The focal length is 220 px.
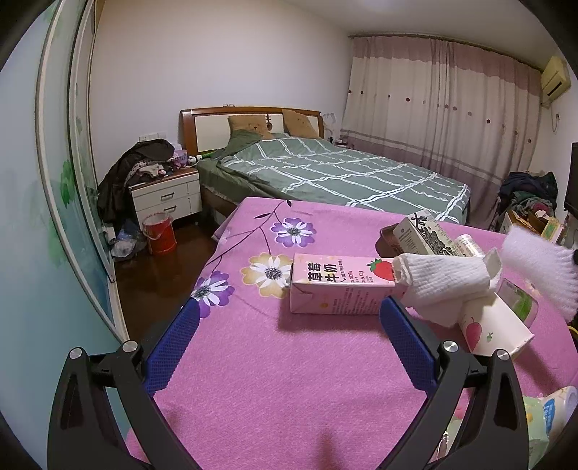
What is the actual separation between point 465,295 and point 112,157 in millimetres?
2212

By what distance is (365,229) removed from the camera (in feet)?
1.11

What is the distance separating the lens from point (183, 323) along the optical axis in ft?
0.30

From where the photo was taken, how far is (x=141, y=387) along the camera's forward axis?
0.144 feet

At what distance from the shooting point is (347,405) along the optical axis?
125mm

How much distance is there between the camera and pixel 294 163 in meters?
1.62

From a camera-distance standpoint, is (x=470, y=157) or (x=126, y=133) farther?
(x=470, y=157)

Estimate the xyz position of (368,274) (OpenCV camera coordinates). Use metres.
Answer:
(0.077, 0.034, 0.198)

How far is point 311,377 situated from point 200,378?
3.42 inches

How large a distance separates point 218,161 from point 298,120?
4.266 feet

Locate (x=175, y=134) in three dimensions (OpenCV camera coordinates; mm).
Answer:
(-1032, -965, 1713)

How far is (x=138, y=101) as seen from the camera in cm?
132.9

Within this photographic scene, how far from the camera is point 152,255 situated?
1461mm

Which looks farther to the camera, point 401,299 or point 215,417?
point 401,299

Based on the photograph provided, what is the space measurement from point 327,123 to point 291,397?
3.36 meters

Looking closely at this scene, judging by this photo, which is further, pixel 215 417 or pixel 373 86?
pixel 373 86

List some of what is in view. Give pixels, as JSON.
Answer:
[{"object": "cup", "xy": [491, 325]}]

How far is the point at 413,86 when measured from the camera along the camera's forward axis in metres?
2.13
